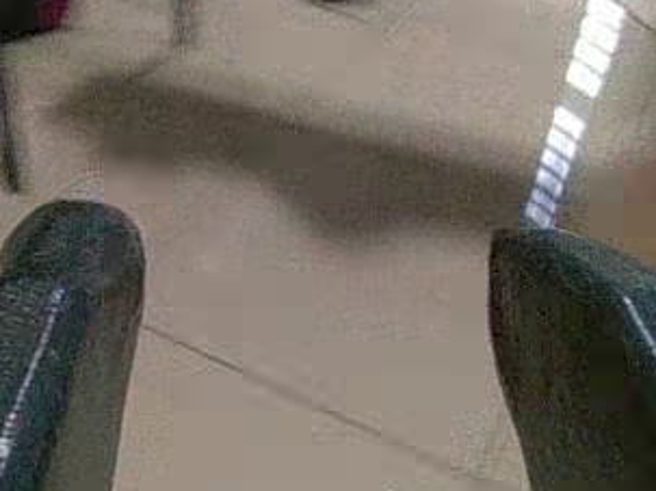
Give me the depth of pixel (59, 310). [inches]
2.8
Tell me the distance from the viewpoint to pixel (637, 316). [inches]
2.9
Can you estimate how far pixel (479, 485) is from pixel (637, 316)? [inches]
36.9
